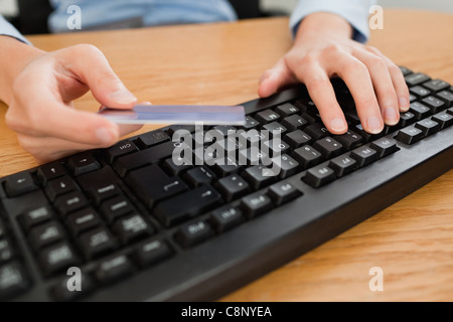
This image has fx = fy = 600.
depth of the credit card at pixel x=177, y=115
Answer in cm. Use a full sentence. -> In camera coordinates, the credit card at pixel x=177, y=115 has a depth of 32.4 centimeters.
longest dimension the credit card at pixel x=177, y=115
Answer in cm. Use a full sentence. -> The longest visible dimension of the credit card at pixel x=177, y=115 is 8.0 centimeters.
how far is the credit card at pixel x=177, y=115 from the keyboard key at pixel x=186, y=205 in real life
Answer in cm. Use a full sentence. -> The keyboard key at pixel x=186, y=205 and the credit card at pixel x=177, y=115 are 5.0 centimeters apart.
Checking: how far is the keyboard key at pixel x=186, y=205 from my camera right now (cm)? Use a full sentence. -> The estimated depth of the keyboard key at pixel x=186, y=205 from the camera is 31.0 centimeters.
